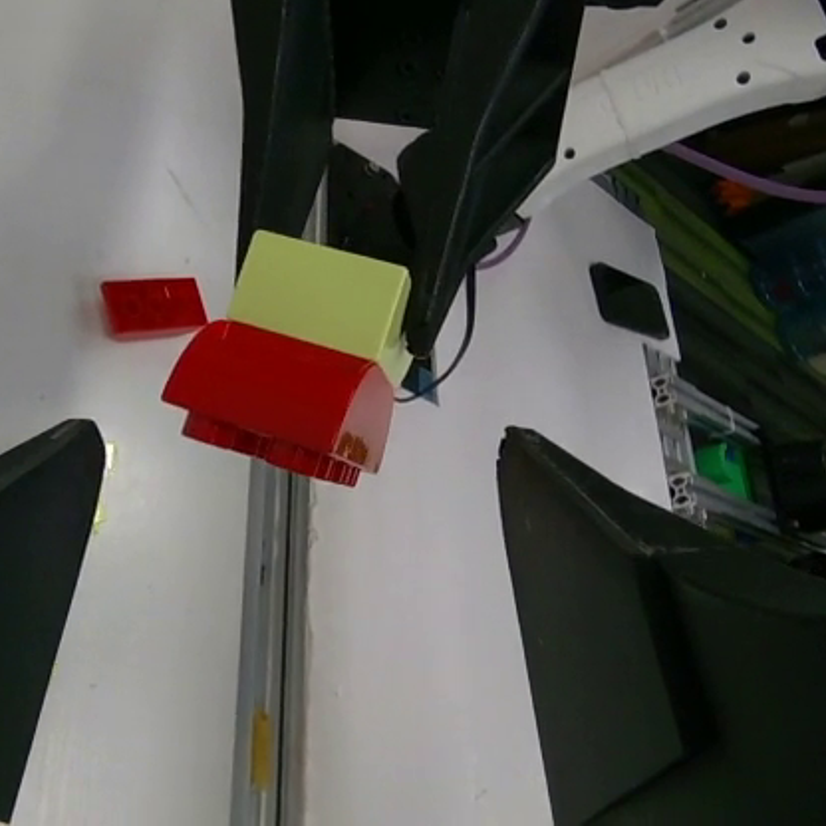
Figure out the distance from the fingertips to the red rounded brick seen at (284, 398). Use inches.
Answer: 0.7 inches
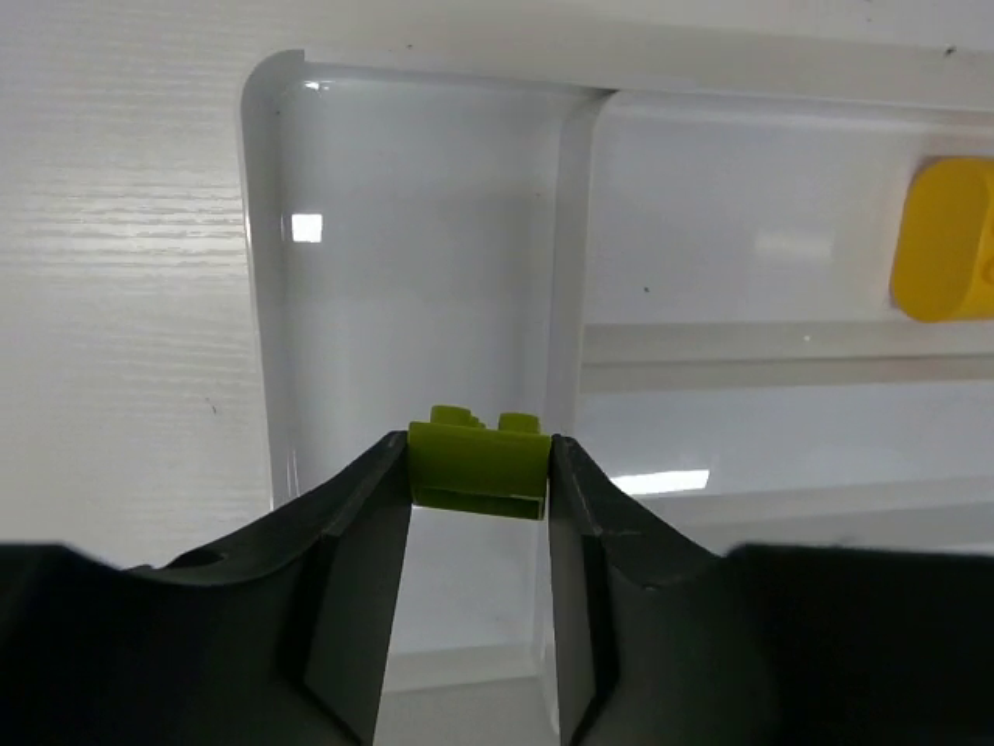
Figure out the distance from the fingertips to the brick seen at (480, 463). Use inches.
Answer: 0.4 inches
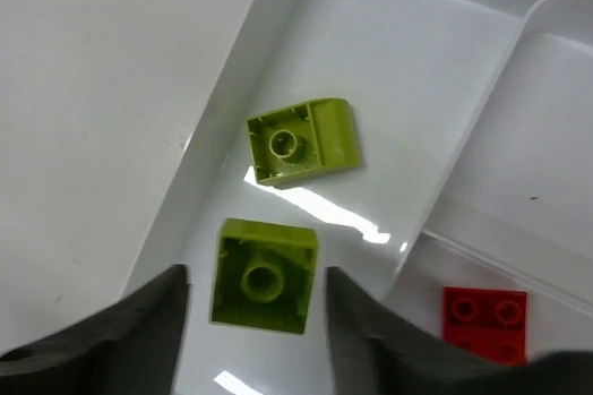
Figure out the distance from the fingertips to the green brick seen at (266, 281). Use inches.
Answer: 0.3 inches
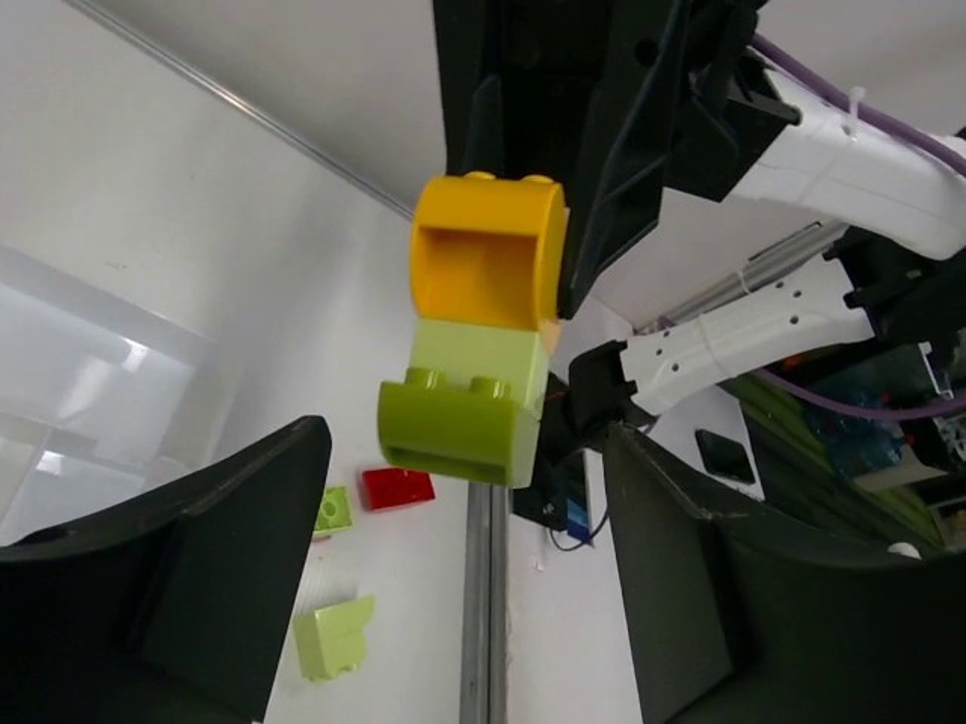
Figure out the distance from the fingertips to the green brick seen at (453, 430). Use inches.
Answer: 0.7 inches
